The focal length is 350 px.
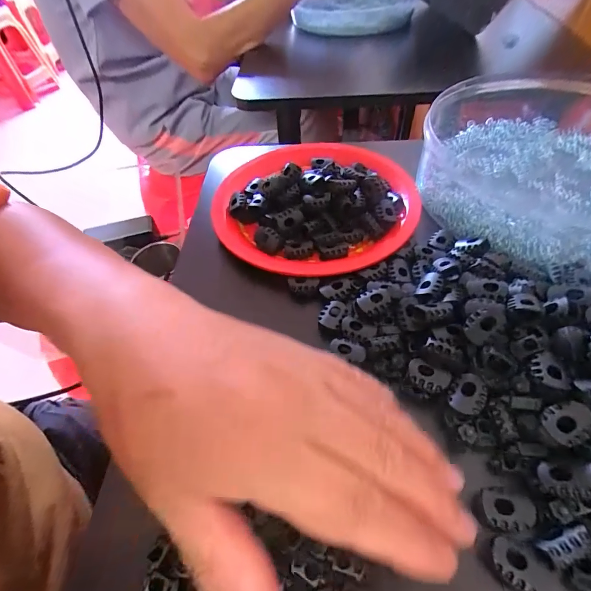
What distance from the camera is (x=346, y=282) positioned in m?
0.237

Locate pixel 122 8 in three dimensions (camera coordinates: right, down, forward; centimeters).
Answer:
(-26.2, -43.5, 53.4)

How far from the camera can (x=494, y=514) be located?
6.06 inches

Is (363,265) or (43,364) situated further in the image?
(43,364)

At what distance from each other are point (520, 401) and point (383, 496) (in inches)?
3.68

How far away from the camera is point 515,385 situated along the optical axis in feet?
0.564

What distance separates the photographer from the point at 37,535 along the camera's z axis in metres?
0.247

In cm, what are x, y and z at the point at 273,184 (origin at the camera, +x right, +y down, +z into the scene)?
(-1.7, -8.8, 27.9)

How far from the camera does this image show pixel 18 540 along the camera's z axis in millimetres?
227

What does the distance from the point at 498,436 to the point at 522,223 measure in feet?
0.514

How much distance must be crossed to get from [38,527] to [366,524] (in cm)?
26.1

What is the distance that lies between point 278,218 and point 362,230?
6.5 centimetres

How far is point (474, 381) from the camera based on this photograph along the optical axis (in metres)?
0.179

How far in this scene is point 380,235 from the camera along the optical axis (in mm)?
264

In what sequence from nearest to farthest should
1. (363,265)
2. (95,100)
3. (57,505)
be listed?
(363,265) < (57,505) < (95,100)

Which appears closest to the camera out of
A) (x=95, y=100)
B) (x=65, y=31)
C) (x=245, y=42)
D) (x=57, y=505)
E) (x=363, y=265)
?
(x=363, y=265)

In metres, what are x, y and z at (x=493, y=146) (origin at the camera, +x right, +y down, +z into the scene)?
(0.181, -0.137, 0.324)

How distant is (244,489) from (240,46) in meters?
0.601

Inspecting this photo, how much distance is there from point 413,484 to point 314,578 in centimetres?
6.3

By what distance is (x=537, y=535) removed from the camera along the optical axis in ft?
0.490

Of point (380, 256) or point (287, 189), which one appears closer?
point (380, 256)

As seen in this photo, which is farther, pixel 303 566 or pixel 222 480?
pixel 303 566

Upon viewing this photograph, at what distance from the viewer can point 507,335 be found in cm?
18.3
